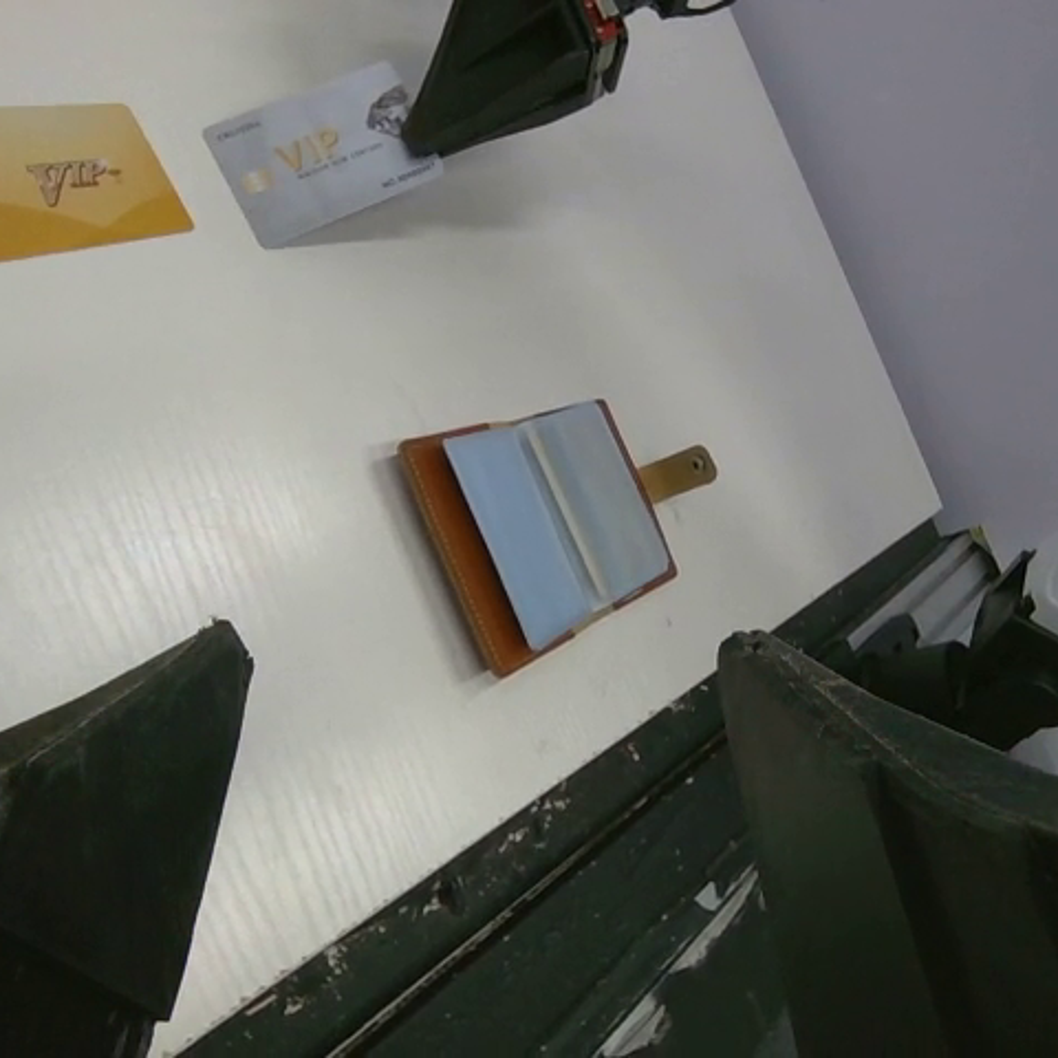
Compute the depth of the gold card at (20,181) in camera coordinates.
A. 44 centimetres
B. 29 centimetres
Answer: B.
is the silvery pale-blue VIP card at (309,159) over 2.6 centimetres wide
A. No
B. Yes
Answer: B.
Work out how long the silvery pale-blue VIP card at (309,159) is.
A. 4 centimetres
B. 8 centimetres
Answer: B.
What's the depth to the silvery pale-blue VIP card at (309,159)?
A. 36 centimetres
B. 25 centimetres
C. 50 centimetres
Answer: A.
